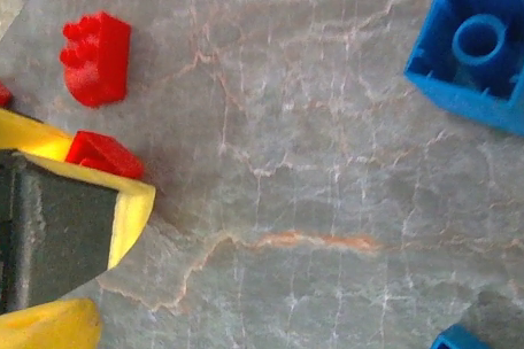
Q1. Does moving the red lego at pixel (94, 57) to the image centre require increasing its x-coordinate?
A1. yes

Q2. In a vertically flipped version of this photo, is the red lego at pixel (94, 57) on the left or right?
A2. left

